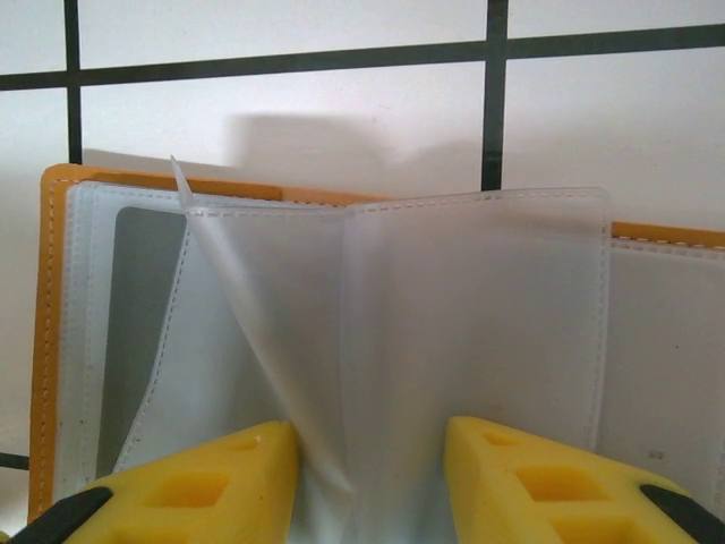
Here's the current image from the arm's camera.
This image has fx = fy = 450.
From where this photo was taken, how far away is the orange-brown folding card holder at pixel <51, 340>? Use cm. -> Its depth is about 10.5 centimetres.
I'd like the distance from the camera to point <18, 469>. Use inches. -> Maybe 4.7 inches.
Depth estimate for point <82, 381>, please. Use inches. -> Maybe 4.0 inches.
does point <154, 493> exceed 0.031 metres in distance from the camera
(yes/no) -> yes
